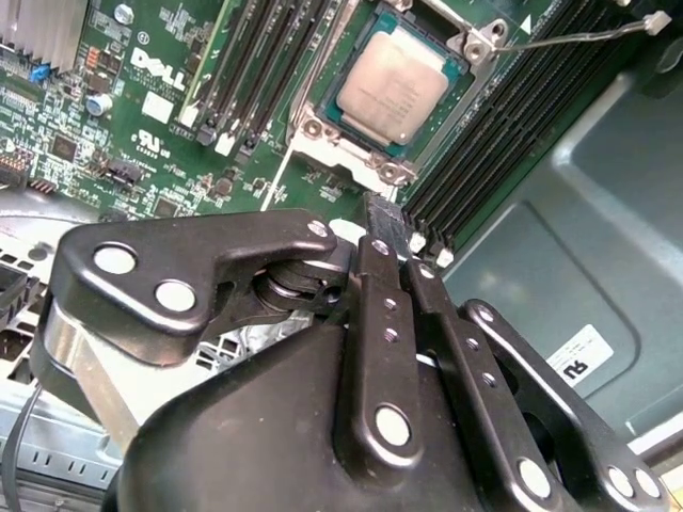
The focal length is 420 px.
Range to the cpu at pixel (396,80)?
1) 103 mm
2) 722 mm
3) 377 mm
4) 197 mm

4

Range to the motherboard at pixel (139,128)?
1) 443 mm
2) 217 mm

2

Given the spot at pixel (510,96) and the spot at pixel (587,365), return the one closer to the camera.
1) the spot at pixel (510,96)
2) the spot at pixel (587,365)

2

